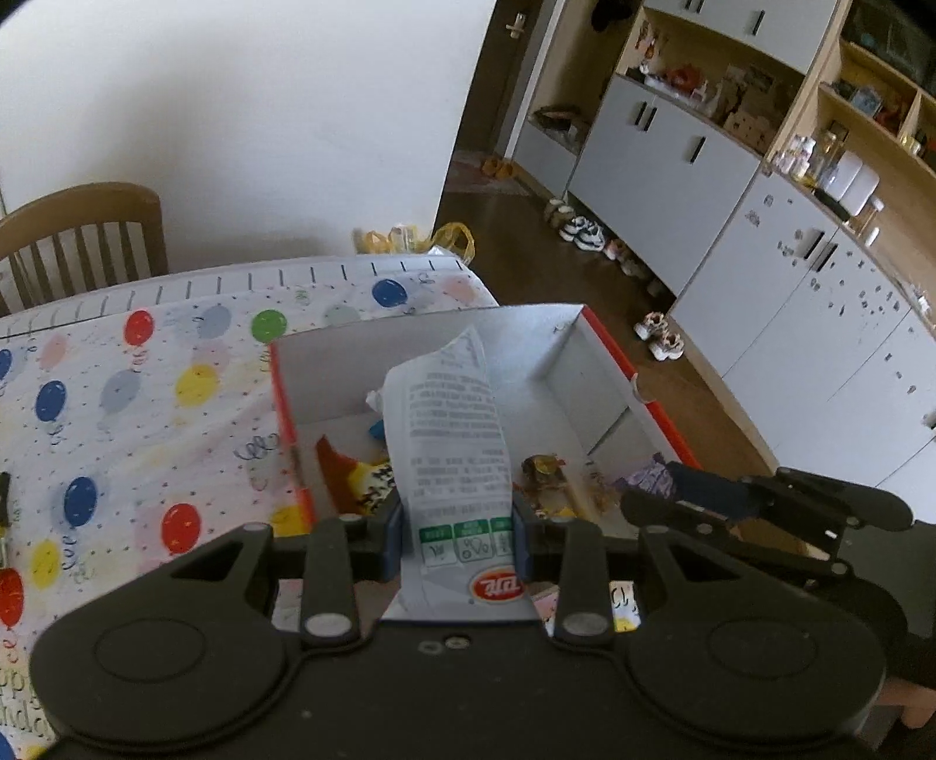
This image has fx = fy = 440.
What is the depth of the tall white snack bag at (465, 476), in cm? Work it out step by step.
Physical size ≈ 3.8 cm
Opposite edges: (397, 487), (511, 470)
Size in the image = √((511 - 397)² + (487 - 470)²) = 115 px
Depth = focal length × physical size / size in the image = 440 × 3.8 / 115 = 14.5 cm
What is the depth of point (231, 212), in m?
0.959
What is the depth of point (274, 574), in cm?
8.7
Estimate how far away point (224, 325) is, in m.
0.402
